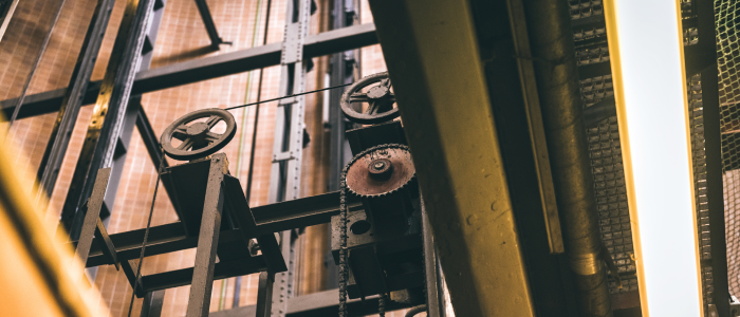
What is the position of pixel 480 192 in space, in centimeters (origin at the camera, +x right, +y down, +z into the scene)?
(57, 18, 304)

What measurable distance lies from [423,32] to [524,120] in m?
0.81

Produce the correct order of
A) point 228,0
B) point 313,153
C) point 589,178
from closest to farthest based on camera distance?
point 589,178, point 313,153, point 228,0

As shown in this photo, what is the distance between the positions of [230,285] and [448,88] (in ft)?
25.3

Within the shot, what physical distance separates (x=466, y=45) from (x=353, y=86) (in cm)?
289

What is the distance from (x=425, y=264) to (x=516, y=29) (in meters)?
1.92

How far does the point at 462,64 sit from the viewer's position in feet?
8.84

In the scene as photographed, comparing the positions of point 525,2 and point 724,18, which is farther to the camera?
point 724,18

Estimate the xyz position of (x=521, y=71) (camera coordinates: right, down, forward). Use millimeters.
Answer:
(712, -409, 2791)

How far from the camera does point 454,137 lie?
9.43 ft

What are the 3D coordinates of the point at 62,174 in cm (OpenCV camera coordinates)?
(-523, 28, 1013)

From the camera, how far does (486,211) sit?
311 cm

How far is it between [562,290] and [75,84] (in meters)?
8.20

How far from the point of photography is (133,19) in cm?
972

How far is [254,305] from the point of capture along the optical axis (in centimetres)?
812

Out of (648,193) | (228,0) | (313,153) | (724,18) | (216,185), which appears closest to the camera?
(648,193)

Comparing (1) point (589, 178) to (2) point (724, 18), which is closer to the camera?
(1) point (589, 178)

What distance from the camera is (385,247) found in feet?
15.0

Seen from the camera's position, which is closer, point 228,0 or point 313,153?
point 313,153

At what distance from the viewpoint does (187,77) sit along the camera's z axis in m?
10.2

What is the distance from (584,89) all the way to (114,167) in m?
7.52

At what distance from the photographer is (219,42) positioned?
1225 centimetres

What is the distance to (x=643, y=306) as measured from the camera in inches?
103
